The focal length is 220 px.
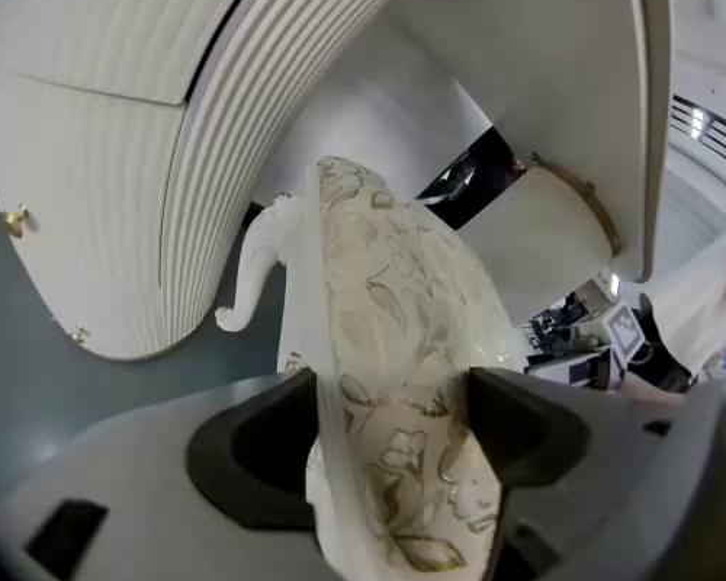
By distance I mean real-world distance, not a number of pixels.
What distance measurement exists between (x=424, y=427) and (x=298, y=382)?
0.05 meters

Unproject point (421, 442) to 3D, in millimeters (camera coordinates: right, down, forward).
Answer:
(21, 60, 76)

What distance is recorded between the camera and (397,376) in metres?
0.08

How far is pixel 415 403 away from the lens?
7.9cm

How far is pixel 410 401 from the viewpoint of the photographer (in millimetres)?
79

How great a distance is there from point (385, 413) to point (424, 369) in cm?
2.3

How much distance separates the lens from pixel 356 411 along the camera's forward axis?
0.08 meters

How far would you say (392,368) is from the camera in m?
0.08

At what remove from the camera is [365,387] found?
0.254ft

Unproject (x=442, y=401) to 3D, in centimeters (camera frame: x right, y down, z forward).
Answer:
(3.1, 4.6, 8.3)

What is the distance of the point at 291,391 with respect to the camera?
7.0 centimetres

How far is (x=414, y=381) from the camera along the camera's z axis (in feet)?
0.27

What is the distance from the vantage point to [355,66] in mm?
303

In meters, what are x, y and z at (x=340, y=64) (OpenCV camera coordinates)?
(-0.058, -0.423, 0.289)

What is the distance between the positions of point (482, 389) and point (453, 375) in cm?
1.6
